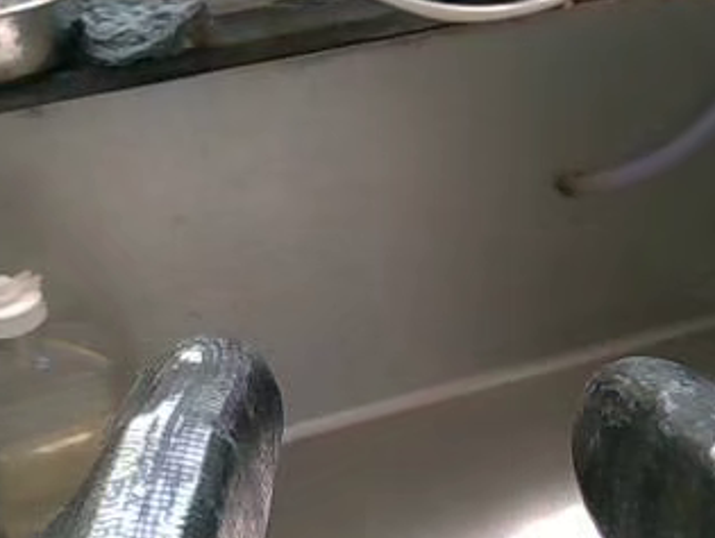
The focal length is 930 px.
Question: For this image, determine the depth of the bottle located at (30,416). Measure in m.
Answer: 0.400 meters

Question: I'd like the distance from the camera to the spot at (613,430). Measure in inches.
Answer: 3.7 inches

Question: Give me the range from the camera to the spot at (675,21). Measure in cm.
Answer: 49.4 centimeters

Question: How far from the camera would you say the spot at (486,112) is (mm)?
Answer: 488 millimeters

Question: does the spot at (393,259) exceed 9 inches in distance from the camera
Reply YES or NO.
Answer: YES

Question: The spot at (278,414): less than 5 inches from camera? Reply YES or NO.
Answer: YES

